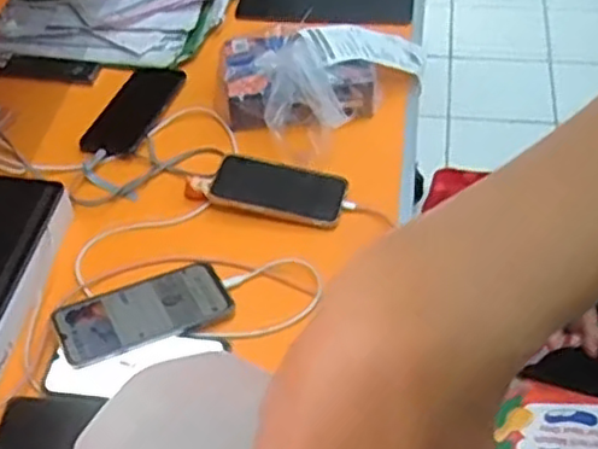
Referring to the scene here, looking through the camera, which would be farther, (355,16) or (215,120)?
(355,16)

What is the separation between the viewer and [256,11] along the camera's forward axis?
125.8 centimetres

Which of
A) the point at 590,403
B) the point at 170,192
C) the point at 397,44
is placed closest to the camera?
the point at 590,403

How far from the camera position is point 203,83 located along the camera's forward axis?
1035mm

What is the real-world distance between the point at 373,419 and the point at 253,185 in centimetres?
73.3

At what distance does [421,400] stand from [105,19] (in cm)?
104.0

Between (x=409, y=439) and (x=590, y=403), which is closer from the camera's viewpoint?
(x=409, y=439)

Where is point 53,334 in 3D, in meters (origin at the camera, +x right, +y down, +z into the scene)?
(-0.244, 0.110, 0.760)

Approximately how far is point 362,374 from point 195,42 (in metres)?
0.97

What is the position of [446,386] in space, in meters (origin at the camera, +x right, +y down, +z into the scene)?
(0.033, 0.036, 0.173)

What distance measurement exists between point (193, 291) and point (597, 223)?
0.64 metres

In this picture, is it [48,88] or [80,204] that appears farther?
[48,88]

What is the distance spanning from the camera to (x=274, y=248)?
879 millimetres

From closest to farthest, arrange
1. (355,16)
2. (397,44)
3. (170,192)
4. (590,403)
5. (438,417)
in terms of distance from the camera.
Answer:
(438,417) < (590,403) < (170,192) < (397,44) < (355,16)

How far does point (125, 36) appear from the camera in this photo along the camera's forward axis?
109.5 centimetres

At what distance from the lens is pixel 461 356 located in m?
0.17

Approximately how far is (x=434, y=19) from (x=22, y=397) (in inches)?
88.24

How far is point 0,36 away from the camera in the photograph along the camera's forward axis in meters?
1.09

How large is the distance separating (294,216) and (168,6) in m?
0.45

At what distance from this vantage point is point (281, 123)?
3.059 feet

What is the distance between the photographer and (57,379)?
0.72 m

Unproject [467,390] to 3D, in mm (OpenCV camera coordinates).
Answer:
(37, 37, 173)

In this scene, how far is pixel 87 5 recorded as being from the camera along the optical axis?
1124 millimetres
